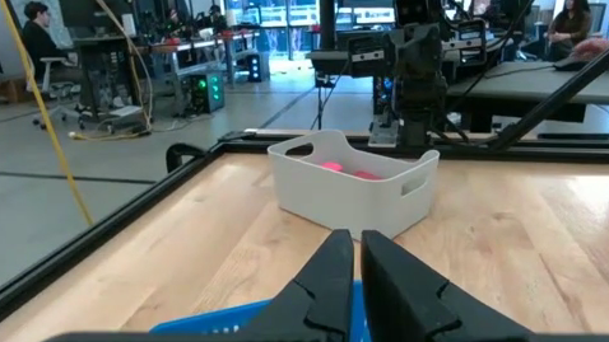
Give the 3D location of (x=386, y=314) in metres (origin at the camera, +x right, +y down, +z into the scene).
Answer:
(0.016, 0.028, 0.079)

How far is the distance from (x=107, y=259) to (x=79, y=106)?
4651 millimetres

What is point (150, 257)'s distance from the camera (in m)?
0.471

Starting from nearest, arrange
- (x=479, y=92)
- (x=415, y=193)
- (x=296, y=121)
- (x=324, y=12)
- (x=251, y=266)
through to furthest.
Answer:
(x=251, y=266) → (x=415, y=193) → (x=479, y=92) → (x=324, y=12) → (x=296, y=121)

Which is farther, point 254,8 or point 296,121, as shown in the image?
point 254,8

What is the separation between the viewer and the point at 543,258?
42.3 cm

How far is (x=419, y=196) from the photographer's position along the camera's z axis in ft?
1.607

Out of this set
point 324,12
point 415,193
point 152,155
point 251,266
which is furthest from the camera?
point 152,155

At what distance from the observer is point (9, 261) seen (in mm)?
2124

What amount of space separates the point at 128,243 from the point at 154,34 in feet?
14.592

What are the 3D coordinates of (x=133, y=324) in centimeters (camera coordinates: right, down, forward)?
(-15.1, 13.6, 36.5)

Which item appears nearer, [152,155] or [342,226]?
[342,226]

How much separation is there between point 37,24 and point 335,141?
184.08 inches

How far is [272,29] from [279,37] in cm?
12.4

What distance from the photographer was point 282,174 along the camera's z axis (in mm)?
536

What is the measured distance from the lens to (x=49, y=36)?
421.5cm

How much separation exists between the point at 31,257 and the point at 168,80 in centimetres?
294.1

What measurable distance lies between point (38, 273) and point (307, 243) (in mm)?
281

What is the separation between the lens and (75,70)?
14.320 ft

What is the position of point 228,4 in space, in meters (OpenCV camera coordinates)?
(-0.889, -1.965, 4.875)

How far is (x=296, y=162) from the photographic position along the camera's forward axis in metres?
0.504

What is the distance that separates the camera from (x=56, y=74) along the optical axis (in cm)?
438.7

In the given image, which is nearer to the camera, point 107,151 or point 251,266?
point 251,266
